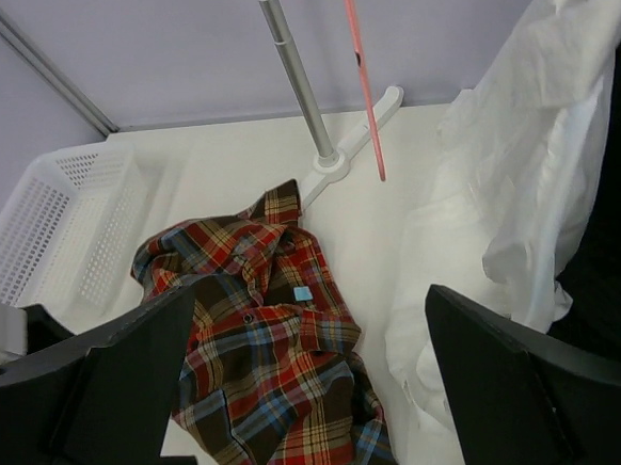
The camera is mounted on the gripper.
Need depth of pixel (95, 91) from the camera. Measure in cm. Return JSON. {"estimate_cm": 92.4}
Find the distance between pixel (582, 139) and the camera. Measure in cm. Return JSON. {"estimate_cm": 19.2}
What's the distance from my viewpoint to pixel (274, 304)? Measure in cm. Return JSON. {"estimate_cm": 56.3}
Depth to pixel (395, 372), please. Measure in cm. Return JSON. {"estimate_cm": 49.6}
